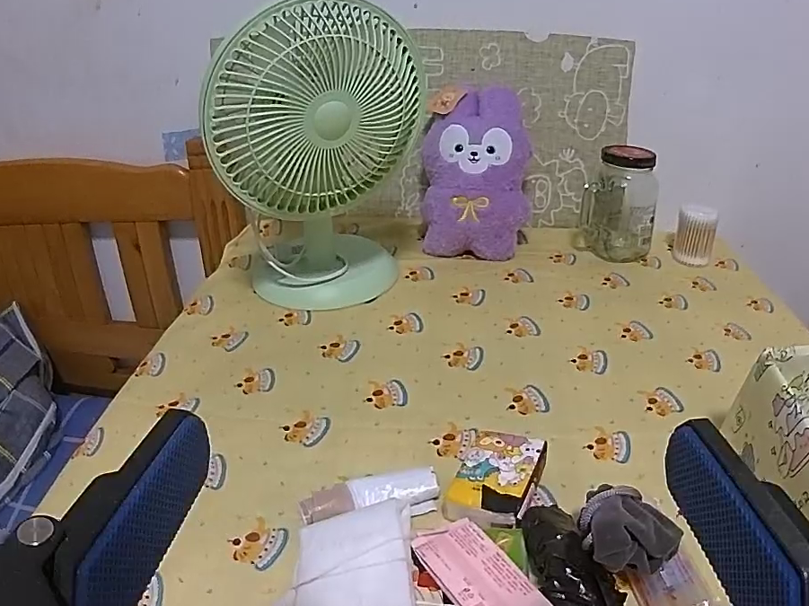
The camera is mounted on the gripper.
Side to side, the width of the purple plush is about 124 mm.
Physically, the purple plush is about 215 mm in length.
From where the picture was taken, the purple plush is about 676 mm away.
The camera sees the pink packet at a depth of 250 mm.
